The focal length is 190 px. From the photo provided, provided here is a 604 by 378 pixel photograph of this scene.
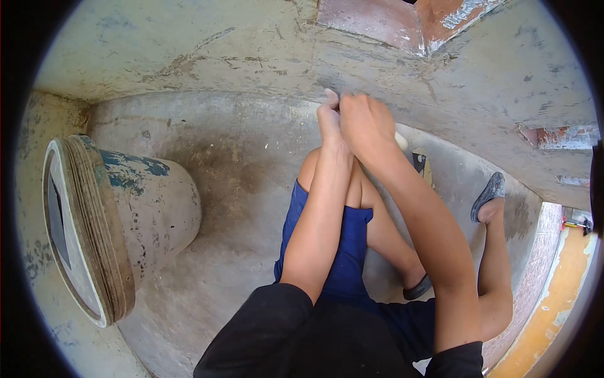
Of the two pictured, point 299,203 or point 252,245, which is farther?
point 252,245

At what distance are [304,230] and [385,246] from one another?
9.56 inches

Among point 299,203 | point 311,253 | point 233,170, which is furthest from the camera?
point 233,170

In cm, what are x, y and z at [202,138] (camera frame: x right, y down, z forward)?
(-29.0, -13.7, 45.4)

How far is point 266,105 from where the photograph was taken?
0.460m

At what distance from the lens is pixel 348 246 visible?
1.262ft

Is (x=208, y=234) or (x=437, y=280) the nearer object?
(x=437, y=280)

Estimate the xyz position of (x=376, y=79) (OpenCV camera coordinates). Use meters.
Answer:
(0.117, -0.191, 0.285)

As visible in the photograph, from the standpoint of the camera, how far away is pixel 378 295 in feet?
1.747

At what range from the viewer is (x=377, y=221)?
422mm

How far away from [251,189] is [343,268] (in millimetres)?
289

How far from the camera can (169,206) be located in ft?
0.982

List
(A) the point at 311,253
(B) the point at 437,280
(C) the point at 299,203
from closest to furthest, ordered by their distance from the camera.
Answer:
(B) the point at 437,280 → (A) the point at 311,253 → (C) the point at 299,203

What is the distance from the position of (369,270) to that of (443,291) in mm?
329

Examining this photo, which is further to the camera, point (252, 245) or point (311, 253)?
point (252, 245)

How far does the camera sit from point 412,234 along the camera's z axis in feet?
0.850

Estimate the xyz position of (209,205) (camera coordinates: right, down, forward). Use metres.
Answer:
(-0.266, 0.043, 0.466)

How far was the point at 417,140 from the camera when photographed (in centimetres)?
49.9

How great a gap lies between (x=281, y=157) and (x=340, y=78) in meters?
0.238

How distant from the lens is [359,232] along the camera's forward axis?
1.278ft

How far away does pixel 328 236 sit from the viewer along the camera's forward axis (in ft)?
1.065

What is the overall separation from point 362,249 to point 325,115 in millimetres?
299

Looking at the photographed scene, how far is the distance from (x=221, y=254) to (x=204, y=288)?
15.7 cm
